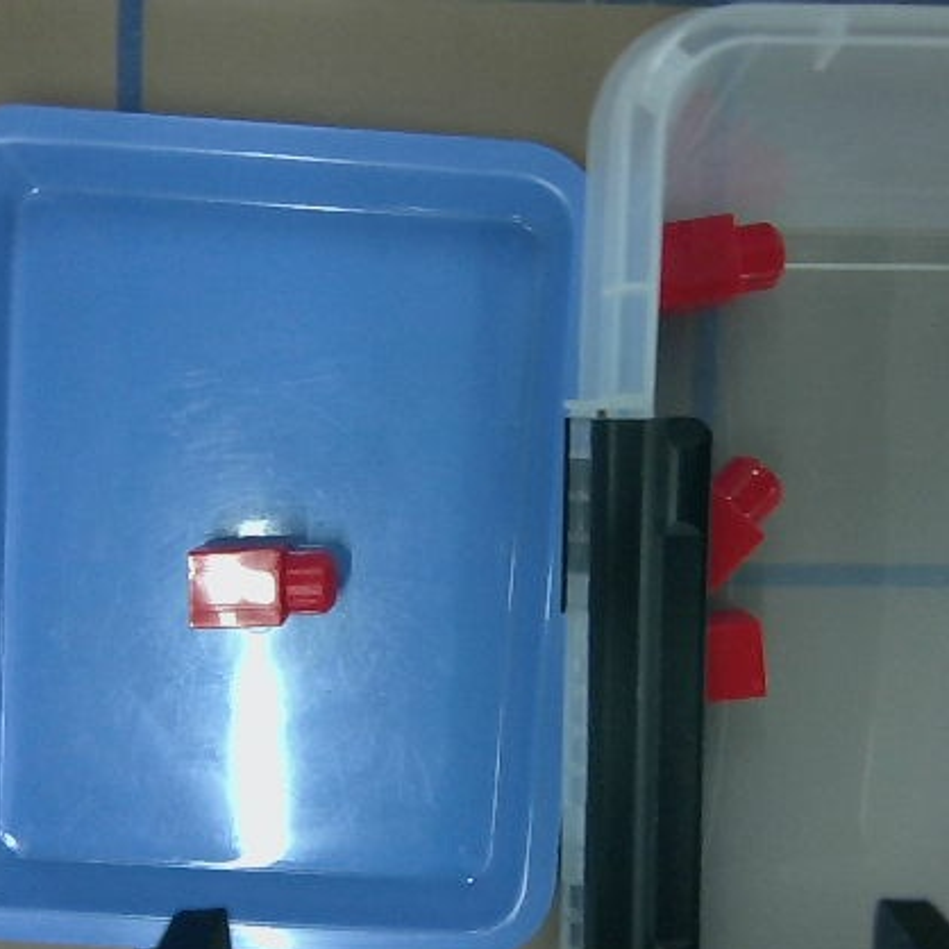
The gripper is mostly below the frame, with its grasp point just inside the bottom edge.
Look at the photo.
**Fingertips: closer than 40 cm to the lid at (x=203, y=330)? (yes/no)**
yes

